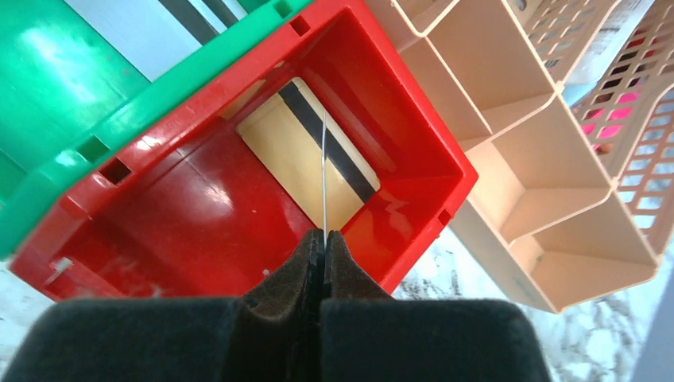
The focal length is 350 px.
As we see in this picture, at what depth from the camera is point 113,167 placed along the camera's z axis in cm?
11.1

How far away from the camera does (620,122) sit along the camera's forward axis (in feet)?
0.856

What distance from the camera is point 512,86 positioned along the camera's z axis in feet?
0.701

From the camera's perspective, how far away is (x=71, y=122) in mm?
167

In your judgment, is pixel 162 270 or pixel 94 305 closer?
pixel 94 305

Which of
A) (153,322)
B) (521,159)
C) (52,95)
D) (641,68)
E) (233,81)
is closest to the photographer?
(153,322)

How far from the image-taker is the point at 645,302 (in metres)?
0.408

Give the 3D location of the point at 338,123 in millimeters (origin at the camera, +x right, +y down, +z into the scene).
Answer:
(-1, -45, 226)

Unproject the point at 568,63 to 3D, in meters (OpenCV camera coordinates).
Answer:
(0.144, -0.081, 0.213)

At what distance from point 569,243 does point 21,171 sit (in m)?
0.375

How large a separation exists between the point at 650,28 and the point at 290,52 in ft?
1.203

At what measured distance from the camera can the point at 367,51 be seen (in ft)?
0.528

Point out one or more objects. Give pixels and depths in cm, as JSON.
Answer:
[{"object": "card", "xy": [324, 170], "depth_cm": 22.4}]

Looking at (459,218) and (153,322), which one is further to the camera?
(459,218)

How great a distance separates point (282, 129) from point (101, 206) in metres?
0.118

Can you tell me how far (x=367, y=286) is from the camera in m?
0.086

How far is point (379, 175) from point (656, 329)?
1.440 ft

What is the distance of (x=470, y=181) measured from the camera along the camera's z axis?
7.15 inches
